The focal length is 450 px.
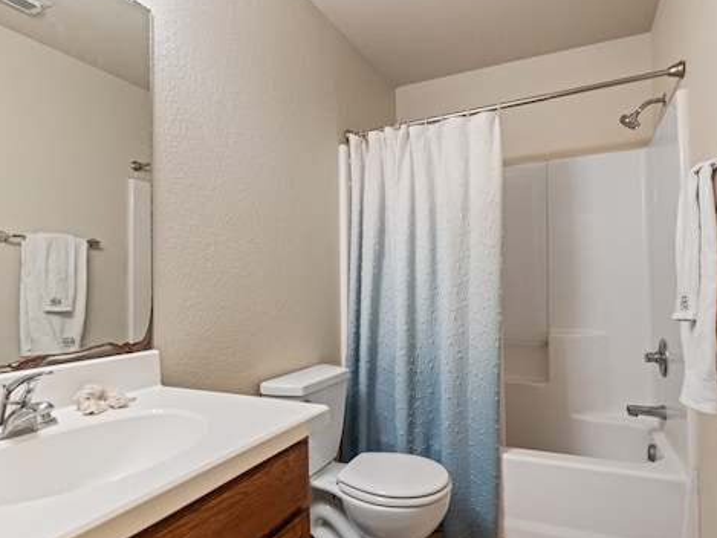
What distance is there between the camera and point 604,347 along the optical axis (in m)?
2.35

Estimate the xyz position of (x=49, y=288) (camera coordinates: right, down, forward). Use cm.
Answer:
(-70, 5, 107)

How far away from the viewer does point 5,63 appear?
1008mm

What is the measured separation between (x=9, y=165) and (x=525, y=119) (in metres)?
2.46

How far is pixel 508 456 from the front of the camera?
1808 mm

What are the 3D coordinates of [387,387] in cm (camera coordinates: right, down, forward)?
(14, 55, 203)

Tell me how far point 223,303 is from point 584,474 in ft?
4.92

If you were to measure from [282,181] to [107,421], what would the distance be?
1123 mm

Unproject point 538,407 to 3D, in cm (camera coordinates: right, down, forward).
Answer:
(102, 78, 243)

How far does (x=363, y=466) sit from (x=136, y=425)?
34.7 inches

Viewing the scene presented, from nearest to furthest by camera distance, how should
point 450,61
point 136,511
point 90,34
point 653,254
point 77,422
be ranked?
1. point 136,511
2. point 77,422
3. point 90,34
4. point 653,254
5. point 450,61

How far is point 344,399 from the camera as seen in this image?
1.88m

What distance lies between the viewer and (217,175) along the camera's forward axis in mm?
1523

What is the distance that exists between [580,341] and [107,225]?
2.30m

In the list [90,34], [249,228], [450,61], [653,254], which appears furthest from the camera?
[450,61]

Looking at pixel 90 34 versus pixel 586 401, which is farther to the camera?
pixel 586 401

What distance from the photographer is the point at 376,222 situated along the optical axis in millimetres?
2098

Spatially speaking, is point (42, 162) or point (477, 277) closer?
point (42, 162)

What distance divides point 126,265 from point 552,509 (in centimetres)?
178

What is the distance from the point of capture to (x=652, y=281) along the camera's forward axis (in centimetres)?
221

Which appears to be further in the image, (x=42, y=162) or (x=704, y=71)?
(x=704, y=71)

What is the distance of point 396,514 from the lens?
4.58ft

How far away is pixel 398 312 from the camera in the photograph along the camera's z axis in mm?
1982
